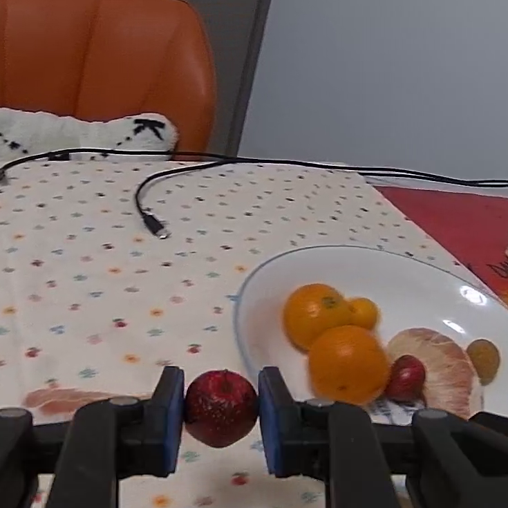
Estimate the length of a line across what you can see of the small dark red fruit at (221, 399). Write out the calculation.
Physical span ~ 2.2 cm
Edge pixels: (221, 370), (221, 448)
Span in the image = 448 - 370 = 78 px
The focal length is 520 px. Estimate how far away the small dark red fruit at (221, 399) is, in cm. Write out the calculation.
Distance = focal length * physical span / span in the image = 520 * 2.2 / 78 = 14.7 cm
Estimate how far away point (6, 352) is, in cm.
25.3
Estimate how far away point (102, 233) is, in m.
0.378
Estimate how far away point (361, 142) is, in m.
1.315
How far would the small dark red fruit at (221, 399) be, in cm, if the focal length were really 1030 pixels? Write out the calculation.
Distance = focal length * physical span / span in the image = 1030 * 2.2 / 78 = 29.1 cm
